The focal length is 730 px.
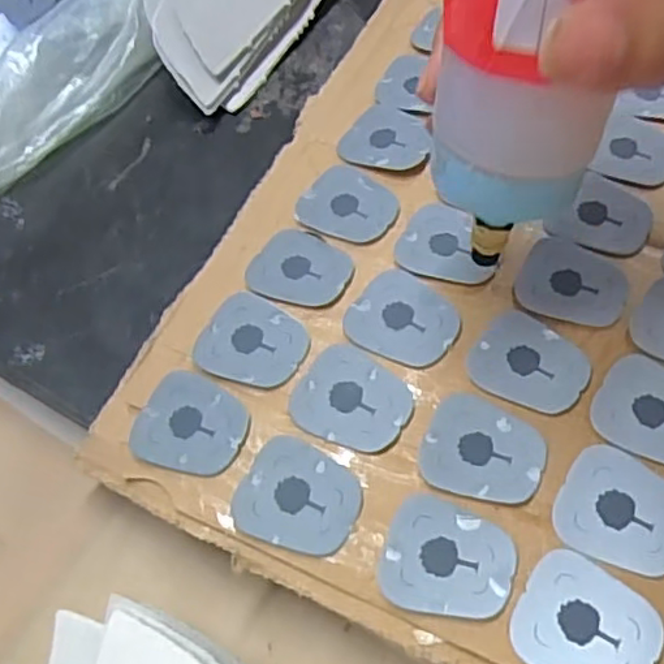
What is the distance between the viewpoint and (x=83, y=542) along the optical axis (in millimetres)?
263

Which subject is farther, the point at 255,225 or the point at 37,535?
the point at 255,225

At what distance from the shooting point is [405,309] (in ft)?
0.876

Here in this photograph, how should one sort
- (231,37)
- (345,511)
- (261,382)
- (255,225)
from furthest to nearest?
(231,37) → (255,225) → (261,382) → (345,511)

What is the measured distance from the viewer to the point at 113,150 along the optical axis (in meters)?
0.332

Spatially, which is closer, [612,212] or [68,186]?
[612,212]

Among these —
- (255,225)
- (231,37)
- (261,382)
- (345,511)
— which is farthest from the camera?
(231,37)

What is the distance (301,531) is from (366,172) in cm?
15.0

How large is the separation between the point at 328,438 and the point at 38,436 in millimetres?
120

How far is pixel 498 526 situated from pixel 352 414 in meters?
0.059

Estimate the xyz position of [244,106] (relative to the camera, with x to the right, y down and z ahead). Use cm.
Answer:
(-4.1, -10.5, 33.9)

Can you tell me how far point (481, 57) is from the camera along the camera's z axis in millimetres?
174

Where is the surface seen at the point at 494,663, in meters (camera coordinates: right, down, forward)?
(0.047, 0.095, 0.210)

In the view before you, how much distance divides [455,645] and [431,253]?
0.451ft

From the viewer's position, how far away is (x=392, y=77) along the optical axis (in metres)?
0.328

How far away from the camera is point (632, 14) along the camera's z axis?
0.153m

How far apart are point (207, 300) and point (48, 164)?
0.369ft

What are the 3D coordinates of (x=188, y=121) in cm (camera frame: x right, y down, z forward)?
(-6.6, -9.6, 33.6)

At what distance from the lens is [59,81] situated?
1.087 ft

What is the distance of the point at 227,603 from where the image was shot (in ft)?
0.827

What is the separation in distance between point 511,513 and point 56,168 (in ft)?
0.799

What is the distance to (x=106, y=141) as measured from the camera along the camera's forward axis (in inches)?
13.22
